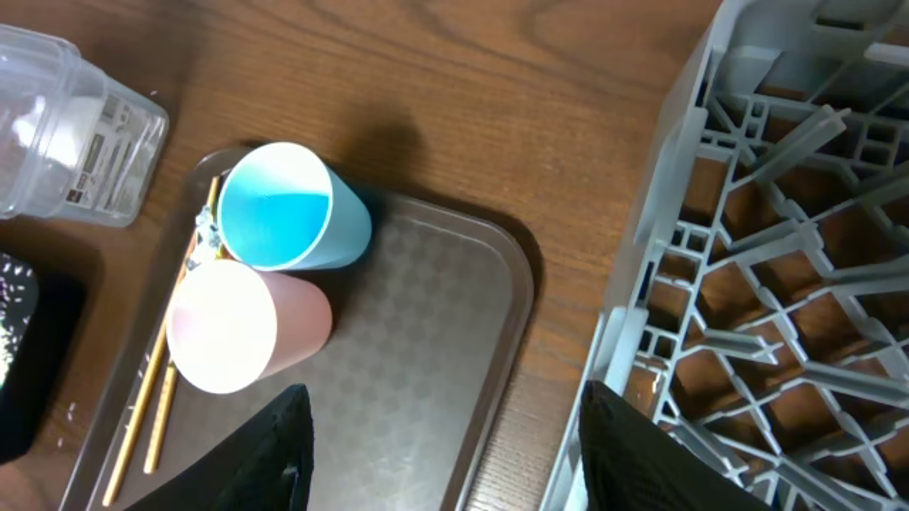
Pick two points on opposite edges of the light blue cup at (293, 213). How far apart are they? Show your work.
True span ≈ 7.5 cm
Endpoints: (291, 143), (296, 268)
Span in pixels = √((296 - 291)² + (268 - 143)²) = 125 px
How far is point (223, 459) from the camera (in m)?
0.070
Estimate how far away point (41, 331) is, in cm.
37.3
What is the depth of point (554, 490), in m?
0.248
